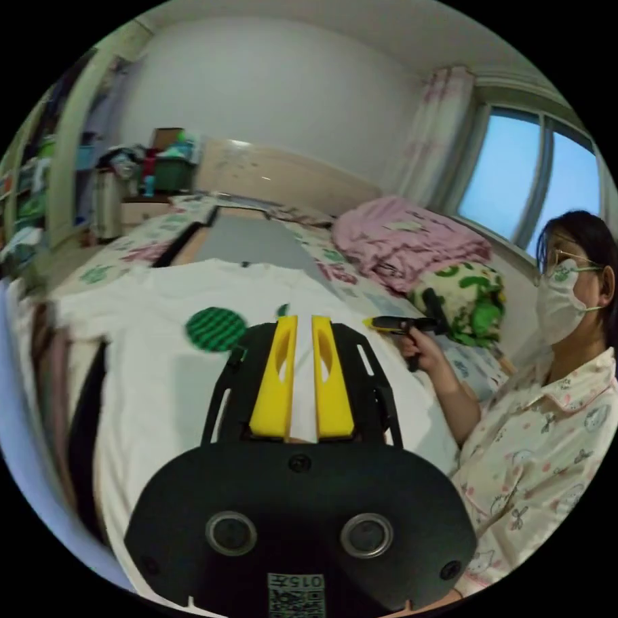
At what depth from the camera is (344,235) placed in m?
1.366

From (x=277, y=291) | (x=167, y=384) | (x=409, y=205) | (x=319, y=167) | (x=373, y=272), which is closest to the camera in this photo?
(x=167, y=384)

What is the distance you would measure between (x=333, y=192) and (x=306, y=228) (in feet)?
3.797

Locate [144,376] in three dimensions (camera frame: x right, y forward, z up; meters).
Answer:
(-0.294, 0.250, -0.119)

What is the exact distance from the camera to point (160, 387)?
250 mm

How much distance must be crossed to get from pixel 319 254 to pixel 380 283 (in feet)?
1.318

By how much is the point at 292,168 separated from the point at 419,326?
2.417m

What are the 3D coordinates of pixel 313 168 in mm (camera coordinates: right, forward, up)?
(71, 2065, 1799)

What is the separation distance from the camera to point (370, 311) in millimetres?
729

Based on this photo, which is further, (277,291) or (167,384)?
(277,291)

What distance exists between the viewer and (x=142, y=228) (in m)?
0.788

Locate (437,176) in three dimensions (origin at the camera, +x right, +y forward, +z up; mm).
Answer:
(1376, 1477, 1417)

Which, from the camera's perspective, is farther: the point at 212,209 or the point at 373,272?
the point at 212,209

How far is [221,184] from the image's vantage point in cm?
186.9

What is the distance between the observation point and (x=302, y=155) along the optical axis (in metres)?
1.941

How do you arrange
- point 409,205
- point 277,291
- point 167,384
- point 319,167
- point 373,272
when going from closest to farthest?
point 167,384, point 277,291, point 373,272, point 409,205, point 319,167

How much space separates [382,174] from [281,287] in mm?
2752

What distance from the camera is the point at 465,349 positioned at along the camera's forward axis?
78.4 centimetres

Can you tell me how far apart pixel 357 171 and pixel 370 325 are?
2566 mm

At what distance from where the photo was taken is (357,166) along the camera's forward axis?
2151mm

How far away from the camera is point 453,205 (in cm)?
166.7

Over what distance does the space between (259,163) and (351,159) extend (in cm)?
121.9

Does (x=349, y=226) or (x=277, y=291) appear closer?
(x=277, y=291)
